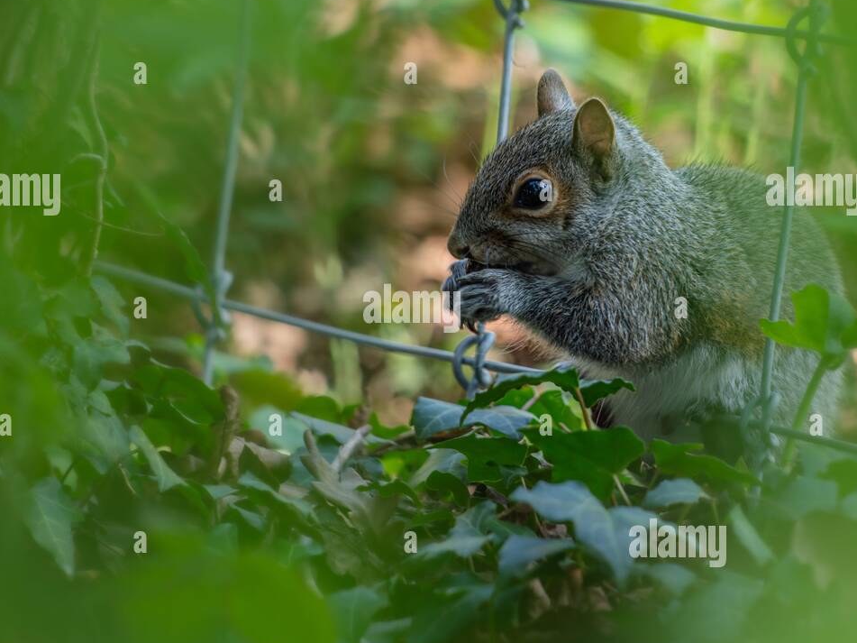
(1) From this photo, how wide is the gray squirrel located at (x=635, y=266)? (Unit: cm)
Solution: My estimate is 11.0cm.
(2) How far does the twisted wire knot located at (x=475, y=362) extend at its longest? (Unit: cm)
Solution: 3.5cm or so.
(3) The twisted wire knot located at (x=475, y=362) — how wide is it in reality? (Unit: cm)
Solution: Just about 2.0cm.
